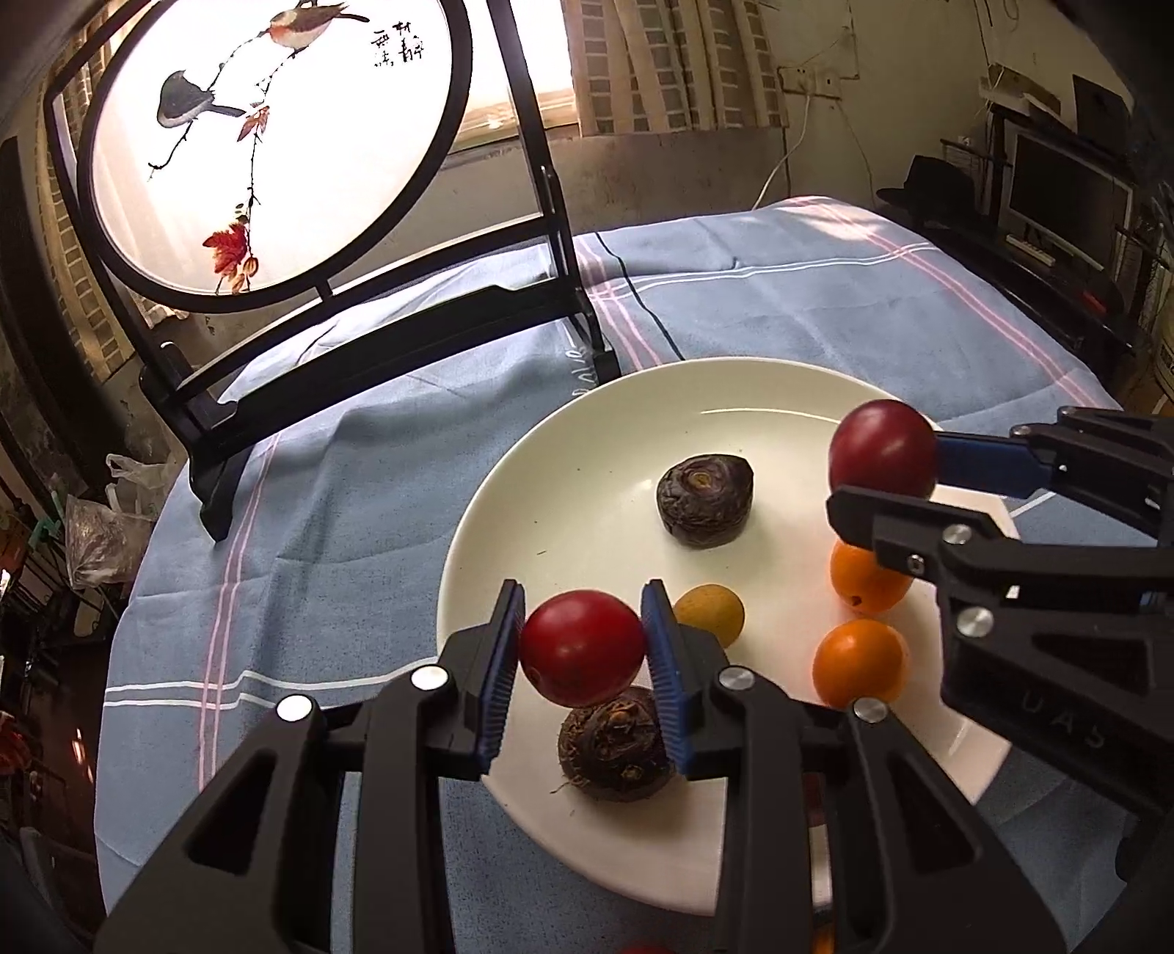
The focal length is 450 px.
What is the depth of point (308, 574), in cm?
23.3
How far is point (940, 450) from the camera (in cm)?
10.7
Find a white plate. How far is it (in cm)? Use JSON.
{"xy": [564, 514], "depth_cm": 21.6}
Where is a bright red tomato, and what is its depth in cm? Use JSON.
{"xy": [580, 647], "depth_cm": 9.6}
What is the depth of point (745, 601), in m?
0.18
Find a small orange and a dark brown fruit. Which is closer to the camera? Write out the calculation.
Small orange: pixel (870, 588), depth ≈ 14.0 cm
Dark brown fruit: pixel (703, 494), depth ≈ 18.7 cm
Comparison: 14.0 < 18.7
Closer: small orange
